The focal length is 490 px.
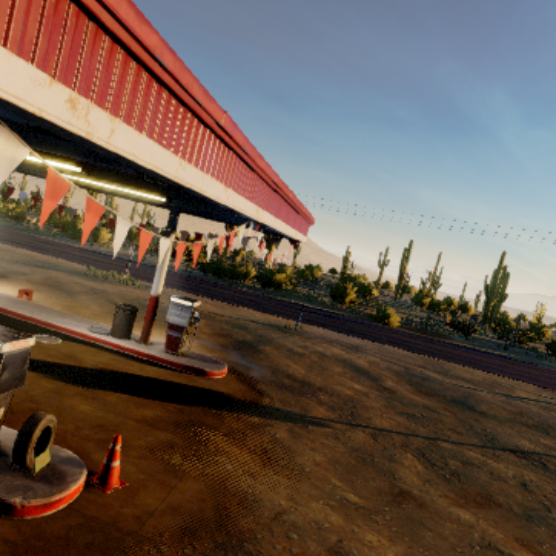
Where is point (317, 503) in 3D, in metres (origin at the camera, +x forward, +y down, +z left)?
(7.62, 3.49, -0.58)

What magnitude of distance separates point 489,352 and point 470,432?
60.6ft

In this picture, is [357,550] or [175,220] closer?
[357,550]

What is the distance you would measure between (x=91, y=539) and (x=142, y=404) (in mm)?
4307

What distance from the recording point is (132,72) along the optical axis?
3.11m

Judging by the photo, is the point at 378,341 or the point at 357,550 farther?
the point at 378,341

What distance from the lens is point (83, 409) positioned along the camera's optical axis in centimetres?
873

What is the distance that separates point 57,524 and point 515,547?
6.78 meters

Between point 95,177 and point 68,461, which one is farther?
point 95,177

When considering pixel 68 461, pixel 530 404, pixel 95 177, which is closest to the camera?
pixel 68 461

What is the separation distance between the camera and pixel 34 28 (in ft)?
7.20

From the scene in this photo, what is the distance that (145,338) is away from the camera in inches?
525

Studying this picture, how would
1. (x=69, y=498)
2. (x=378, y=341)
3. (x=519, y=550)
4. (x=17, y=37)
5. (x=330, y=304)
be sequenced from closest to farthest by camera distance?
(x=17, y=37)
(x=69, y=498)
(x=519, y=550)
(x=378, y=341)
(x=330, y=304)

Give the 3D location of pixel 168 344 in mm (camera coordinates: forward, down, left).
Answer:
(13079, 1817, 3001)

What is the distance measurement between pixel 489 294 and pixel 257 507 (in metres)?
50.2

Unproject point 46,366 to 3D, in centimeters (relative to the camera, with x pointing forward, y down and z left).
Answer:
(1025, 191, 500)

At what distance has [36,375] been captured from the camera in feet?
31.4

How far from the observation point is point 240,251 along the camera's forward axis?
77.7m

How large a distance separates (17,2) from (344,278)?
60864mm

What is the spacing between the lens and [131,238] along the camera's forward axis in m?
52.2

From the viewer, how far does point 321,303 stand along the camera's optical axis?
35.3 metres

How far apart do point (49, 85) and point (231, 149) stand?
10.5ft

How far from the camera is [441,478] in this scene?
989cm
